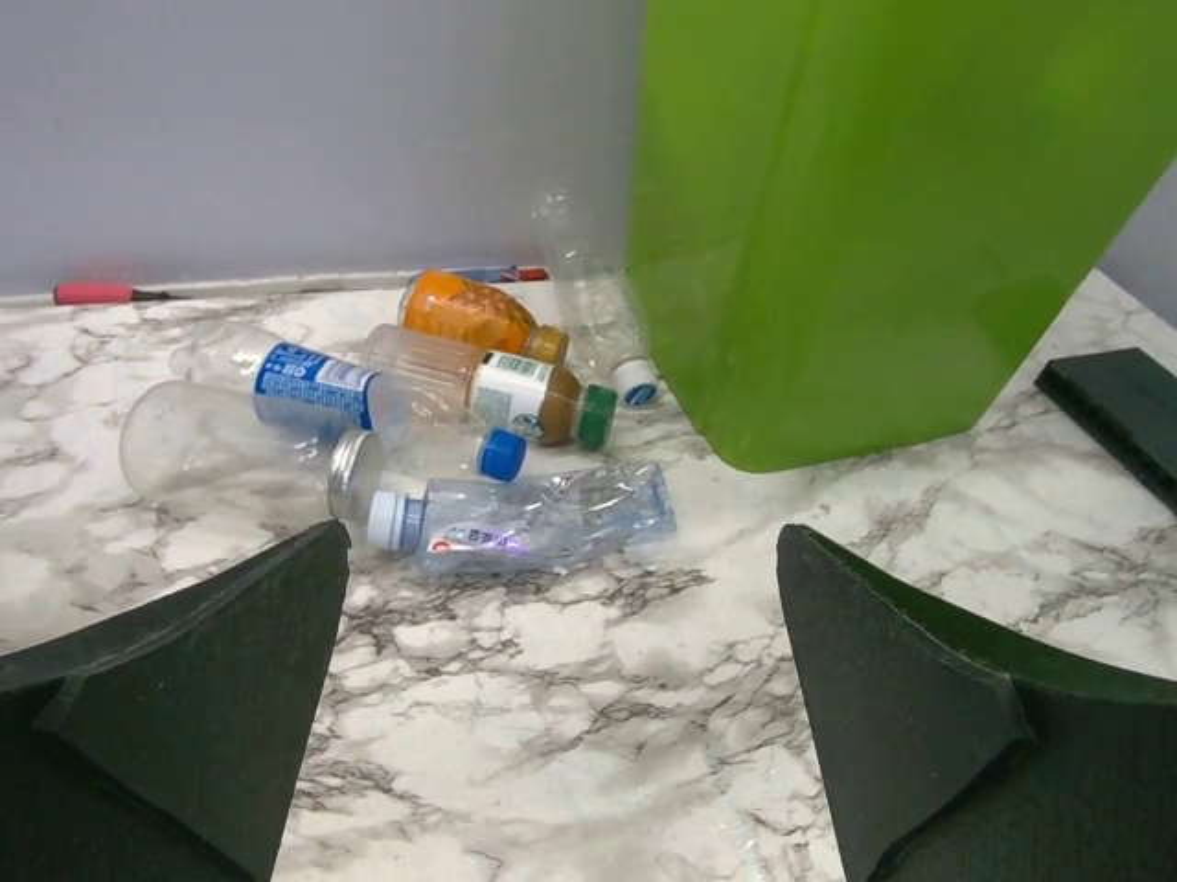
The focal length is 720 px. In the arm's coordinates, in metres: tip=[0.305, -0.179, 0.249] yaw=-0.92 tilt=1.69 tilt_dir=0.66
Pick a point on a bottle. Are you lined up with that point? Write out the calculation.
Bottle: at (525, 395)
Going straight down, the gripper lands: below the picture
Offset right in the picture ≈ -0.019 m
Offset up in the picture ≈ 0.264 m
Picture right, in the arm's axes = (cos(yaw), sin(yaw)) = (cos(-0.92), sin(-0.92)) = (0.606, -0.796)
Picture up, in the arm's axes = (-sin(yaw), cos(yaw)) = (0.796, 0.606)
Move = offset right * picture right + offset up * picture up = -0.019 * (0.606, -0.796) + 0.264 * (0.796, 0.606) = (0.199, 0.175) m
Goal = tip + move = (0.305, -0.179) + (0.199, 0.175) = (0.504, -0.004) m
Length of the move = sqrt(0.199^2 + 0.175^2) = 0.265 m
Lined up (within 0.02 m)? 0.265 >= 0.02, so no
